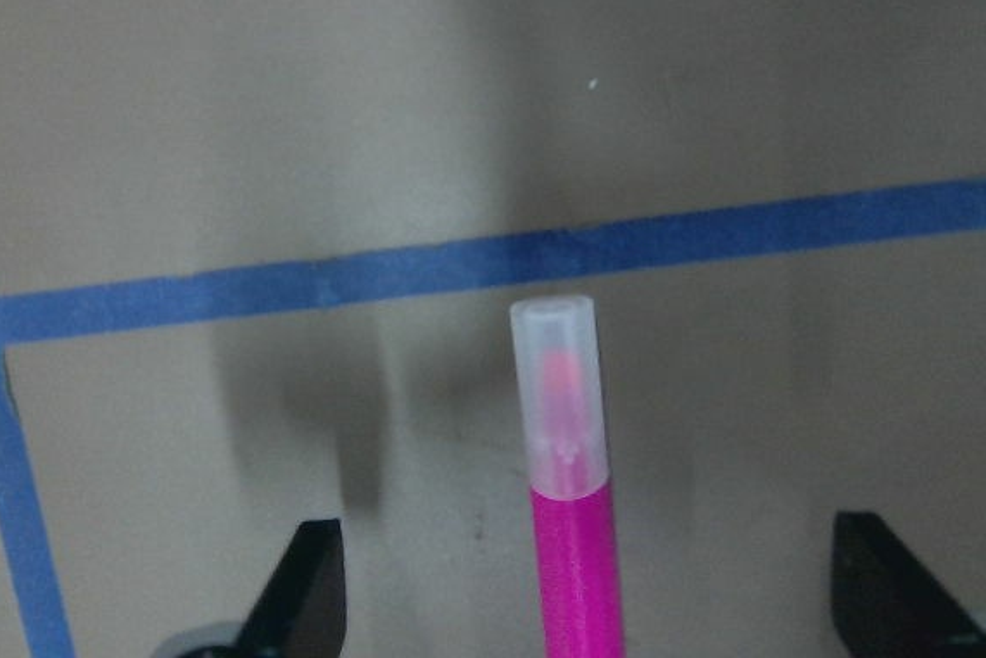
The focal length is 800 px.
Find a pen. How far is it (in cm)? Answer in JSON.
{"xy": [553, 329], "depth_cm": 15.0}
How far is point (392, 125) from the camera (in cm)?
15.3
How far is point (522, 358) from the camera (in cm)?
15.4
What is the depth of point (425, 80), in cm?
15.2
